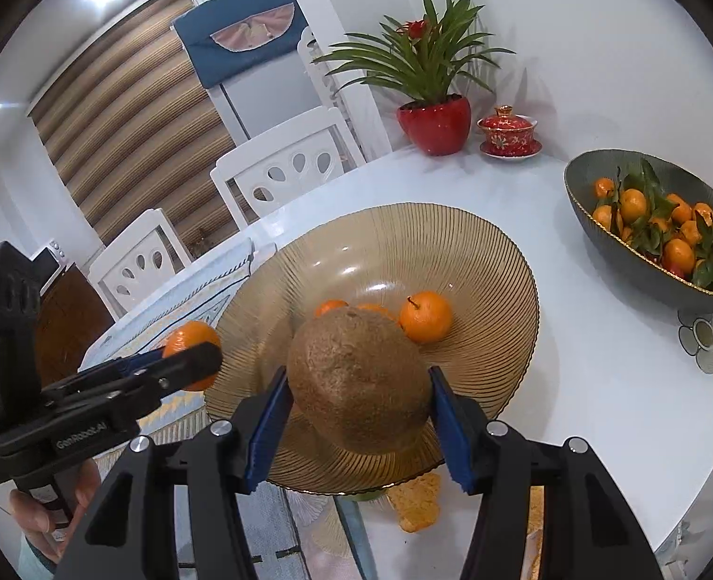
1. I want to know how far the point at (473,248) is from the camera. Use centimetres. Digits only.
23.8
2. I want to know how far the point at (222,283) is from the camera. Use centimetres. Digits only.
42.8
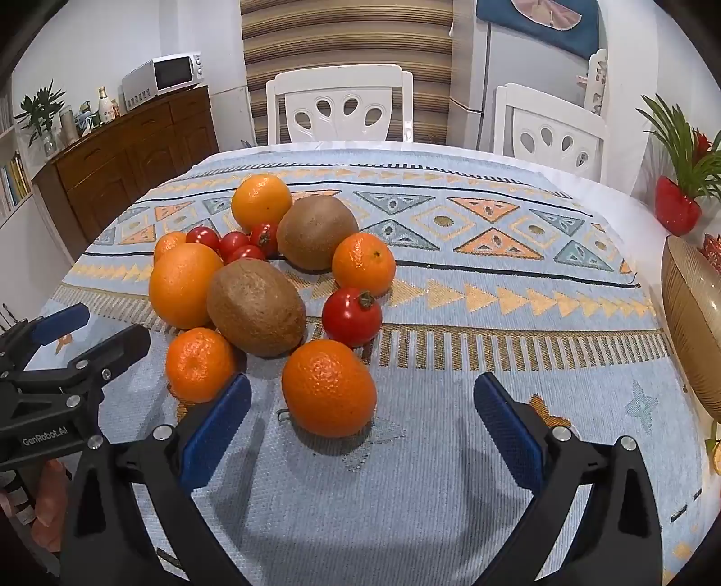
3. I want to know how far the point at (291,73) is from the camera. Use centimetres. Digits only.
50.7
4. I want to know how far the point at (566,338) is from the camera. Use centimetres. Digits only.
15.6
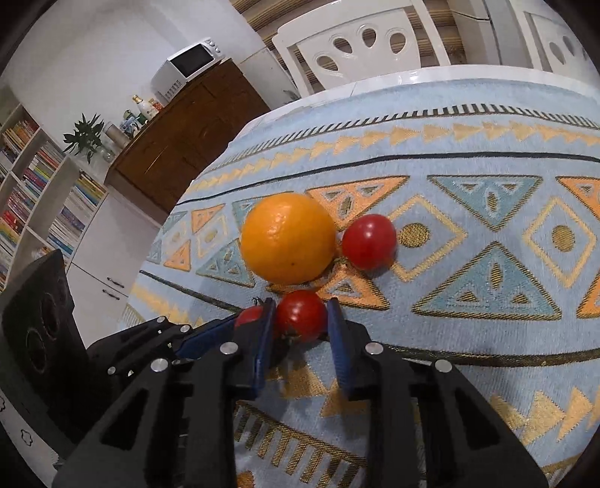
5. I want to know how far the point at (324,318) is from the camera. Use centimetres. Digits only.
11.3
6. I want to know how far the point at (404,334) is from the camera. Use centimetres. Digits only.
10.0
